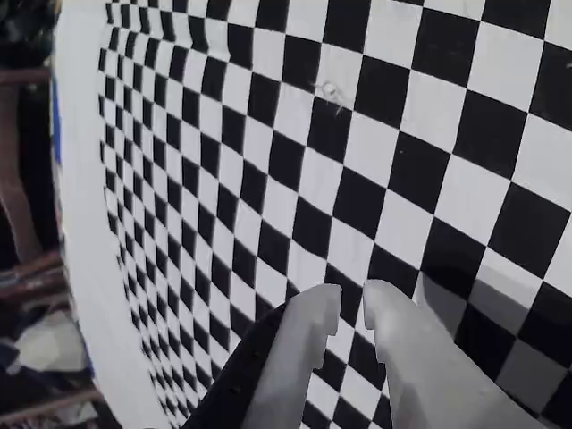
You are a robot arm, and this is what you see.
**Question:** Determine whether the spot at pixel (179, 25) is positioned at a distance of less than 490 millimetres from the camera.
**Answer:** yep

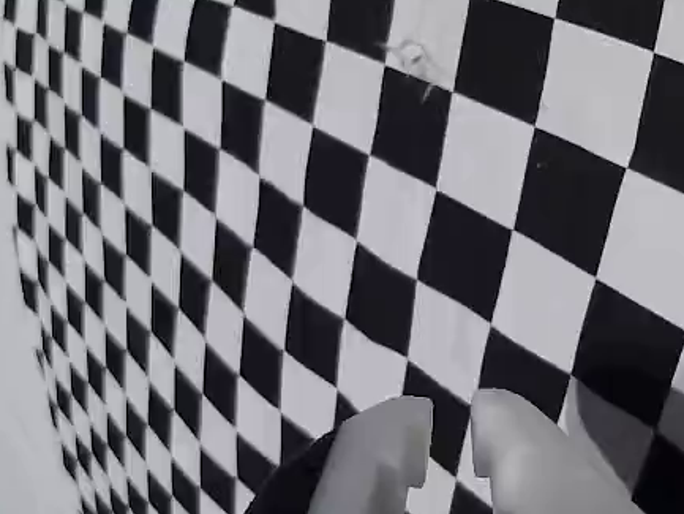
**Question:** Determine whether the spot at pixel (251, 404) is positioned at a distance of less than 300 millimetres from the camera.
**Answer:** yep

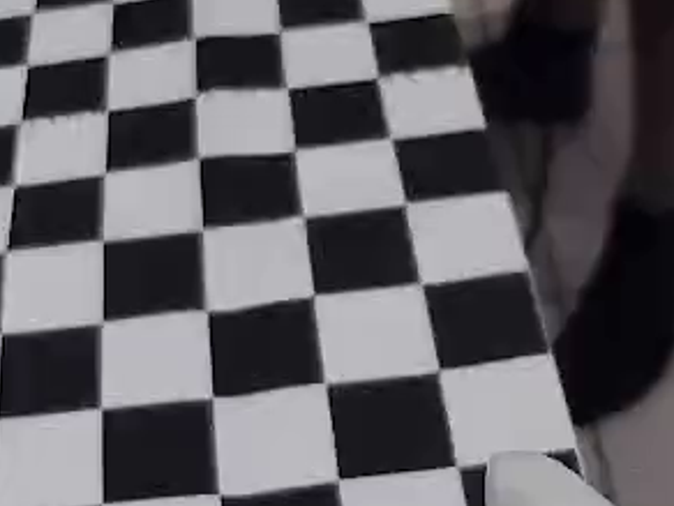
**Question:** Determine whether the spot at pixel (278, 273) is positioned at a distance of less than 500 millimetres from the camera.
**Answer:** yep

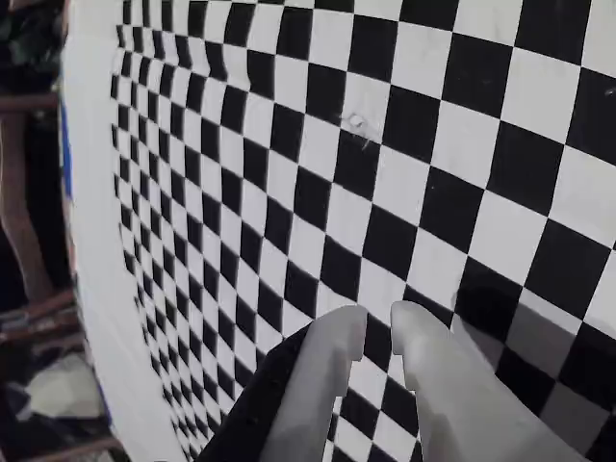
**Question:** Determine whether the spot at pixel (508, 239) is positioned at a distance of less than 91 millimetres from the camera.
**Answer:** nope

